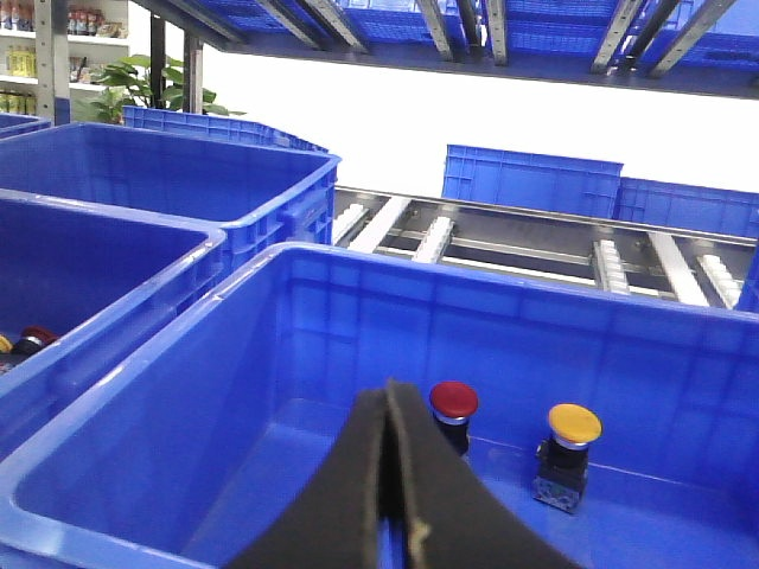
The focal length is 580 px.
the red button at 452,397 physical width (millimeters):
36
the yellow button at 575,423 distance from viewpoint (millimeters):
414
